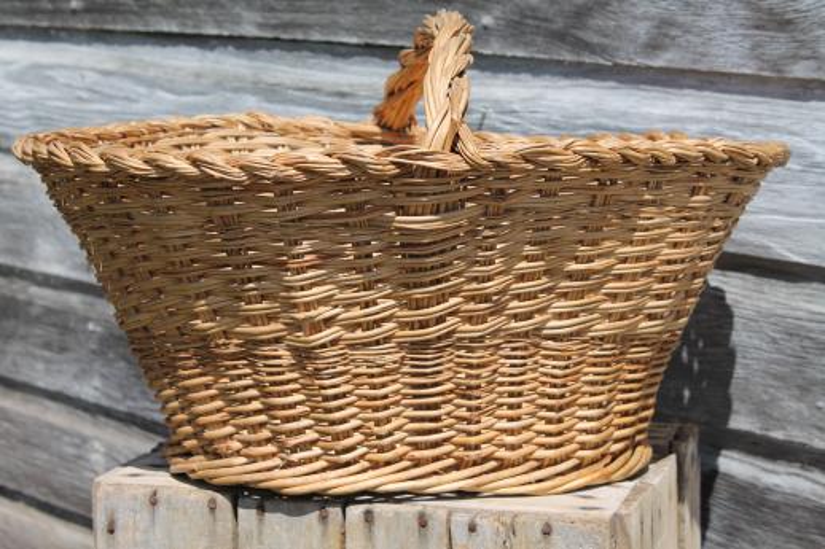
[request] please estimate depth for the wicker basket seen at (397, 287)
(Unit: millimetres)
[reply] 1369
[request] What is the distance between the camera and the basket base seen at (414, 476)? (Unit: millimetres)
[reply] 1408
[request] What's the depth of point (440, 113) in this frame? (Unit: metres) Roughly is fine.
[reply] 1.36
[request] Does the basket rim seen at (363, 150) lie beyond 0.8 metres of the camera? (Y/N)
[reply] Y.
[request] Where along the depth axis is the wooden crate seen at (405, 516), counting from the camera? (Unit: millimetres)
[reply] 1409
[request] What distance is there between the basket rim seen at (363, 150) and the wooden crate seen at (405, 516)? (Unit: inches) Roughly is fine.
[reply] 10
